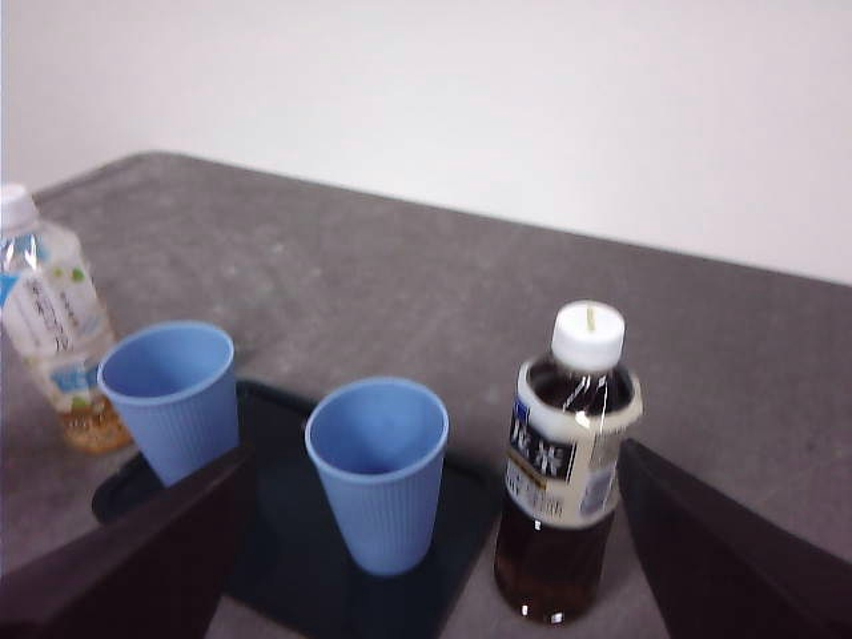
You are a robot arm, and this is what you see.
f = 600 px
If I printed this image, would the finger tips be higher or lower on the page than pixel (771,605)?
Higher

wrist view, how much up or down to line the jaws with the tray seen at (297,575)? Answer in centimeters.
Down 22.2 cm

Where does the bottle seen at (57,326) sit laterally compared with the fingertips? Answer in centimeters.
Left 25.3 cm

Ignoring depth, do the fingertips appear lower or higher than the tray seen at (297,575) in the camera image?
Higher

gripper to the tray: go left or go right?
Left

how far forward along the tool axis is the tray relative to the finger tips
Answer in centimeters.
19.6 cm

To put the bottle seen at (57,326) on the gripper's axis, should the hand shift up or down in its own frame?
Down

